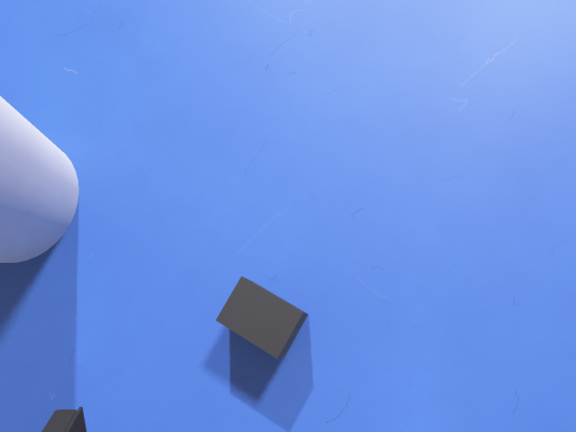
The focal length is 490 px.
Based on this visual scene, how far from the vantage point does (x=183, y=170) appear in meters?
0.232

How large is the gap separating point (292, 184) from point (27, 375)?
148 mm

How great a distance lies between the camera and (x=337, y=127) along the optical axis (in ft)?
0.742

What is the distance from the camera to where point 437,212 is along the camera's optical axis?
0.211 metres

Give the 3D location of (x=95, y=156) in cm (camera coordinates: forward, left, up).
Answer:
(24.0, 9.5, 3.0)

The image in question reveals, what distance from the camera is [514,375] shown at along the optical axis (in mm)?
192

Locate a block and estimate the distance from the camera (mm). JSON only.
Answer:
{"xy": [262, 318], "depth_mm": 190}

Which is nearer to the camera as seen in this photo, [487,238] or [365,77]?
[487,238]

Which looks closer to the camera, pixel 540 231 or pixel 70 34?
pixel 540 231

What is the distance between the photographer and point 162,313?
21.8 cm

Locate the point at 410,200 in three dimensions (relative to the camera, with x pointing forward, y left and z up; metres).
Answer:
(0.214, -0.054, 0.007)

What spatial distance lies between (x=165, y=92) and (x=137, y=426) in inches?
6.12

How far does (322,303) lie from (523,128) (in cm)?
11.7

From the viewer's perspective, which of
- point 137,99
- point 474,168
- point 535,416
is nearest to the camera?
point 535,416

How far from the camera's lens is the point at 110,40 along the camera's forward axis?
0.835 feet

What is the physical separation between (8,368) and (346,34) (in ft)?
0.727

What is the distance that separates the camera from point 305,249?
215 millimetres

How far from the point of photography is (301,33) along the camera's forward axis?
240 millimetres
